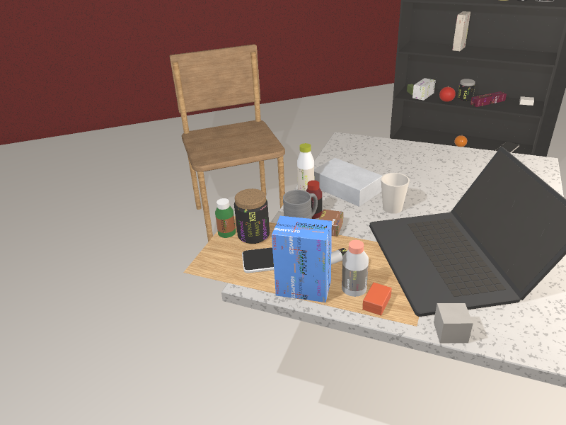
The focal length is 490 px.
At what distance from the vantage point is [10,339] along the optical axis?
199.9 cm

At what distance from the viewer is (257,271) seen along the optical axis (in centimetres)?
110.2

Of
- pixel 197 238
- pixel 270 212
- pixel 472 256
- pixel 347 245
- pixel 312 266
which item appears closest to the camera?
pixel 312 266

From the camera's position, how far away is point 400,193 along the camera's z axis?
1234mm

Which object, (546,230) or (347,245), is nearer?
(546,230)

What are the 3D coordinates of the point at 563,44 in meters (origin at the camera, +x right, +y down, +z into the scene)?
(1.421, -0.848, 2.495)

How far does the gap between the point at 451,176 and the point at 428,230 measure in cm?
30.8

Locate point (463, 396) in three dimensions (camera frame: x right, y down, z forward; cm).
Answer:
(62.0, 63.0, 168.9)

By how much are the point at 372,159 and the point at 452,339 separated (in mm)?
741

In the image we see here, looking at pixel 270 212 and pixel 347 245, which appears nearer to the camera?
pixel 347 245

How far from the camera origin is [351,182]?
4.324 feet

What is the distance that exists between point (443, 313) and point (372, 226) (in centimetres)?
35.1

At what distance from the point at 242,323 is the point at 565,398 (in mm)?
1189

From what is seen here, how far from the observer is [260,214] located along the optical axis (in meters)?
1.147

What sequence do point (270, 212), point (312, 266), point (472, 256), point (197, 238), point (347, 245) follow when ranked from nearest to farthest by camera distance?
point (312, 266)
point (472, 256)
point (347, 245)
point (197, 238)
point (270, 212)

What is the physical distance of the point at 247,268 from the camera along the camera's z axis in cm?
110.4

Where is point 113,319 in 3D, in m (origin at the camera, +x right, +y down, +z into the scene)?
(-0.712, 0.448, 2.071)

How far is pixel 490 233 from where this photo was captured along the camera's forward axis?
3.631 feet

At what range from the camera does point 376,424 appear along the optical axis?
1615mm

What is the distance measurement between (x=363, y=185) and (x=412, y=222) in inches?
6.62

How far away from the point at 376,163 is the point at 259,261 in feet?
1.891

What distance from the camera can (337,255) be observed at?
3.625 feet
